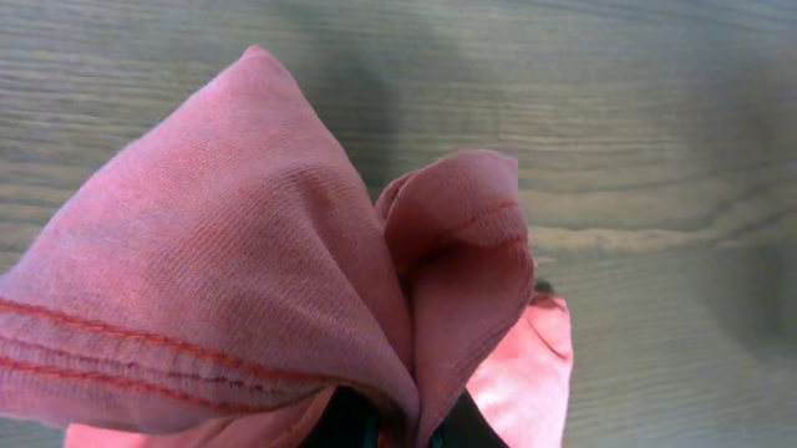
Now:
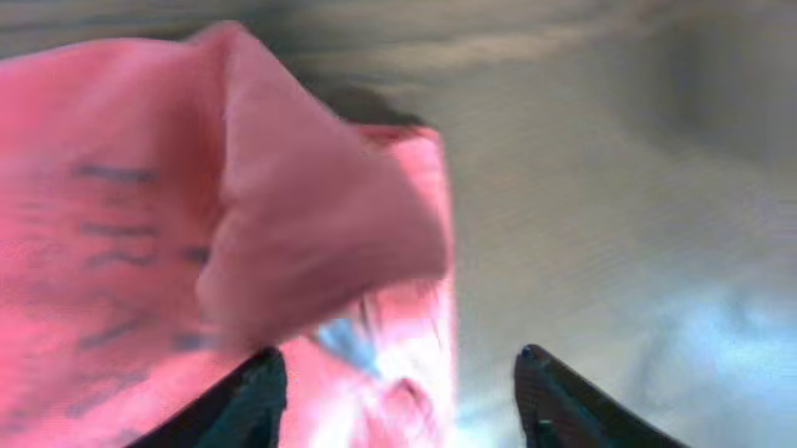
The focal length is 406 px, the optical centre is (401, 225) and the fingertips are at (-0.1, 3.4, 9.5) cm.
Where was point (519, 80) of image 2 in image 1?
[631, 269]
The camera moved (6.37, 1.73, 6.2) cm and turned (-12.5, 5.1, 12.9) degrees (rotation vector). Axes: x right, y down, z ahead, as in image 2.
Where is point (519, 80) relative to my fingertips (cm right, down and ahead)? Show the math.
Same point in image 1: (631, 269)
Lens distortion: small
Corrected for the turn = (631, 269) rotated by (12.5, -5.1, -12.9) degrees = (582, 134)
Shift in x = 582 - 519 = 63 px
Pixels from centre = 582 - 401 = 181 px
Depth = (focal length * move right - pixels from centre * move ahead) / shift = (406 * 6.37 - 181 * 6.2) / 63 = (2586.22 - 1122.2) / 63 = 1464.02 / 63 = 23.2 cm
Right of the camera = (x - centre x) * depth / focal length = (519 - 401) * 23.2 / 406 = 6.7 cm
Down from the camera = (y - centre y) * depth / focal length = (80 - 225) * 23.2 / 406 = -8.3 cm
Offset = (right, down, depth) - fingertips = (6.7, -8.3, 23.2) - (-0.1, 3.4, 9.5) = (6.8, -11.7, 13.7) cm
If I closed now, would that point be between the fingertips? no
